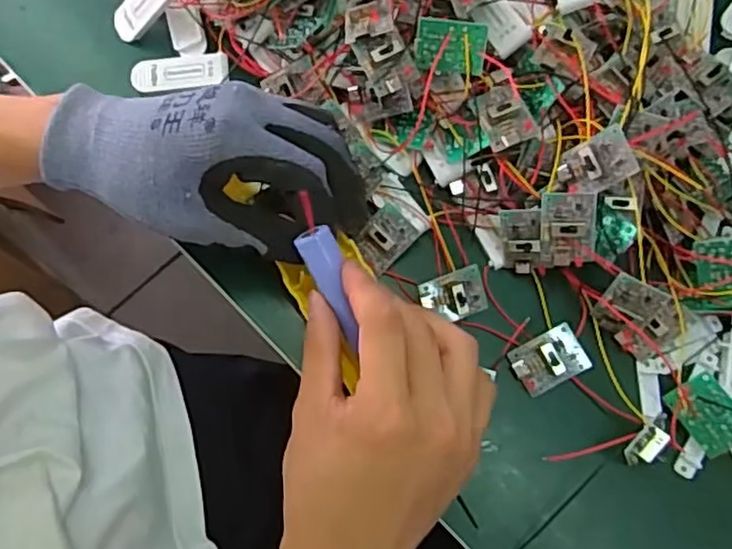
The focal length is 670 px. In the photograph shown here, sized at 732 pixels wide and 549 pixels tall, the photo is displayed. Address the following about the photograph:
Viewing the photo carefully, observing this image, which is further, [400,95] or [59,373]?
[59,373]

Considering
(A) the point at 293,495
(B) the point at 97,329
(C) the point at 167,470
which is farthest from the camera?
(B) the point at 97,329

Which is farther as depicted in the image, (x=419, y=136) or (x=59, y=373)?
(x=59, y=373)

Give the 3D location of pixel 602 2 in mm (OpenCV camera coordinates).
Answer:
(127, -146, 362)

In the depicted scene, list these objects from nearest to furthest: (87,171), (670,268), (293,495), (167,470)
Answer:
(293,495) < (87,171) < (670,268) < (167,470)

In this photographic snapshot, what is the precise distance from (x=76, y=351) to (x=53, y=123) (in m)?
0.203

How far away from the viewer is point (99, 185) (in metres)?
0.322

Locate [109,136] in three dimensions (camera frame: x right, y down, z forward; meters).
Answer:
(-0.123, -0.066, 0.316)

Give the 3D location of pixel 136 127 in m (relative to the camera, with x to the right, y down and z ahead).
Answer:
(-0.109, -0.070, 0.313)

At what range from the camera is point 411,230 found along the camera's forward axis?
364mm

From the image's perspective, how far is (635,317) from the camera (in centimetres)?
32.8

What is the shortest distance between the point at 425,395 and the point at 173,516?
0.722 feet

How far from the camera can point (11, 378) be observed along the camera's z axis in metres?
0.411

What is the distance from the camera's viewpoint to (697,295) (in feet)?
1.110

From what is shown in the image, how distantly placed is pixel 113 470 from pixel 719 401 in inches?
13.56

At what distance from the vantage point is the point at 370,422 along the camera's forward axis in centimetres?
26.6

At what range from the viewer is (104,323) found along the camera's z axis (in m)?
0.525

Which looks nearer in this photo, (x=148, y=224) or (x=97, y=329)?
(x=148, y=224)

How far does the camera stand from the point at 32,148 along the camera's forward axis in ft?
1.069

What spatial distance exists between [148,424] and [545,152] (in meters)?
0.303

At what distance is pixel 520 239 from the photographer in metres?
0.346

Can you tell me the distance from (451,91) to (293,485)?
224 mm

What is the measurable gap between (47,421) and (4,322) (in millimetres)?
68
